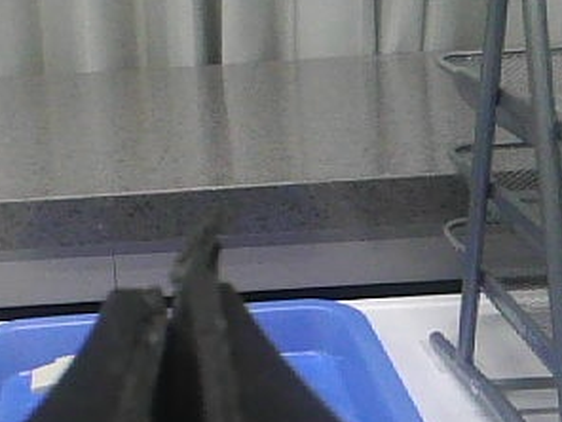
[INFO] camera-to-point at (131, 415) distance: 3.4 inches
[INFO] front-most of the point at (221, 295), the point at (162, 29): The point at (221, 295)
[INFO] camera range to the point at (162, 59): 47.9 inches
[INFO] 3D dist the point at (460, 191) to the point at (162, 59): 24.1 inches
